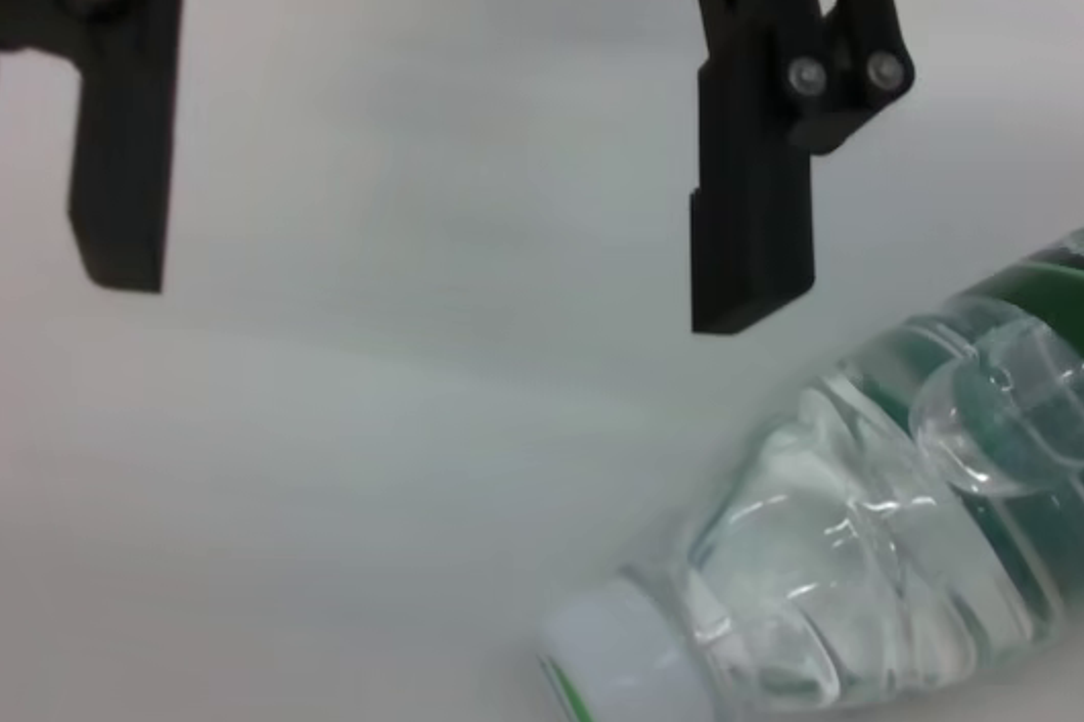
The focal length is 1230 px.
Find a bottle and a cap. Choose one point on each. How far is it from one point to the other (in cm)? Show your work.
Bottle: at (980, 477), depth ≈ 20.3 cm
Cap: at (626, 680), depth ≈ 19.0 cm
Difference across the image ≈ 6.5 cm
Depth difference = 20.3 - 19.0 = 1.3 cm
Distance = √(difference across the image² + depth difference²) = √(6.5² + 1.3²) = 6.6 cm
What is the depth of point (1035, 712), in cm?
23.7
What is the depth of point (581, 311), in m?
0.272
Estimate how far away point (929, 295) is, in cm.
28.1
